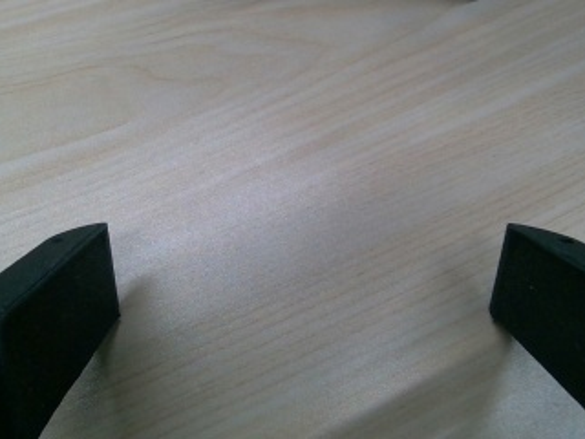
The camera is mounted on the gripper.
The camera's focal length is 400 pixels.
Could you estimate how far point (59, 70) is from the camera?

18.0 centimeters

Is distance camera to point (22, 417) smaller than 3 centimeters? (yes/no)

No

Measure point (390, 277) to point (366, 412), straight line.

4.6 centimeters

